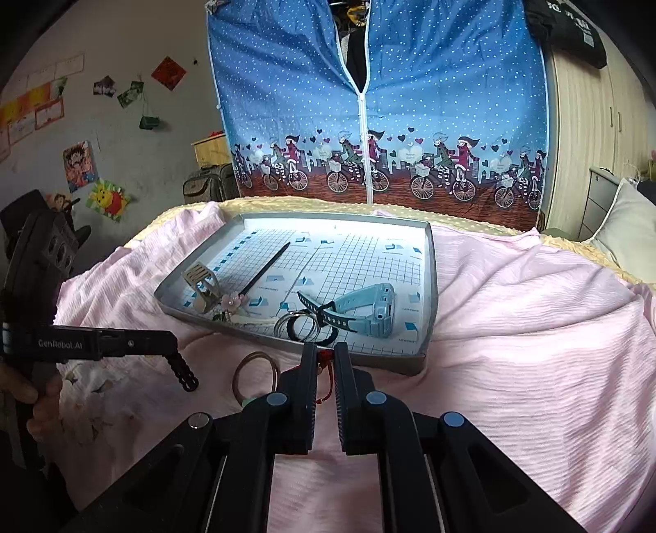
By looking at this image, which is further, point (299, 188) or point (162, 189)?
point (162, 189)

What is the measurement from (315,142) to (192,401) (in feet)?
3.454

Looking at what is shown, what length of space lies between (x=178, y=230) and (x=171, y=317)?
25.2cm

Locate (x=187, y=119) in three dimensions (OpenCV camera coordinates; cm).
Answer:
(-136.0, -165.8, 182.4)

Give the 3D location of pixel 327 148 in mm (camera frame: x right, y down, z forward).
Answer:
(16, -579, 950)

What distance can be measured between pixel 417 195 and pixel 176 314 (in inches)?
37.24

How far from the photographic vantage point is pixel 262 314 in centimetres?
28.8

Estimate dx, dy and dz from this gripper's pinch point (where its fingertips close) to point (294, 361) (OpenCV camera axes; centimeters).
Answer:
(-2.9, 3.3, 9.6)

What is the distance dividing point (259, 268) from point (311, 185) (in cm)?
85.6

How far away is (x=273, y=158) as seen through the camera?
108.0cm

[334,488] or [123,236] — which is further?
[123,236]

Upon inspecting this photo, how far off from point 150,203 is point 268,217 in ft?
6.753

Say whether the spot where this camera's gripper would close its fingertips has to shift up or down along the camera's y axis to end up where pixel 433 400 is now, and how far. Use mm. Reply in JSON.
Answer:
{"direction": "down", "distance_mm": 55}

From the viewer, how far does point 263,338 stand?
9.07 inches

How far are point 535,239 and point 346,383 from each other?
40.1 cm

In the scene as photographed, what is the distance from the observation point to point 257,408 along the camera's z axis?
0.237 feet

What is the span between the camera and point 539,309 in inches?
8.42

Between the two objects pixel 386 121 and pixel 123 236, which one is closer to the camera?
pixel 386 121

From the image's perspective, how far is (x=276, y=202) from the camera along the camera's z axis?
1.928 feet

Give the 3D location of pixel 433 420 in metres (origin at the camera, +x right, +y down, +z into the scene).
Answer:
(0.037, 0.046, 0.071)

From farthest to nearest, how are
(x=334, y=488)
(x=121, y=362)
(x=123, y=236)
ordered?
1. (x=123, y=236)
2. (x=121, y=362)
3. (x=334, y=488)

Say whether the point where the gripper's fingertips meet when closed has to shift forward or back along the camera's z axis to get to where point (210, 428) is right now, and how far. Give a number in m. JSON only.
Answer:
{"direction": "back", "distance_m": 0.068}

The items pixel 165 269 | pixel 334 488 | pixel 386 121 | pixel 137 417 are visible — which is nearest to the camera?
pixel 334 488

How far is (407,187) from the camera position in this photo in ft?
3.023

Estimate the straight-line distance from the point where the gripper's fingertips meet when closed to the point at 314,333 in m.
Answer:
0.130

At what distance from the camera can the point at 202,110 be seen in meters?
1.930

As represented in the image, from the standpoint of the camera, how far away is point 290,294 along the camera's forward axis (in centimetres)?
31.0
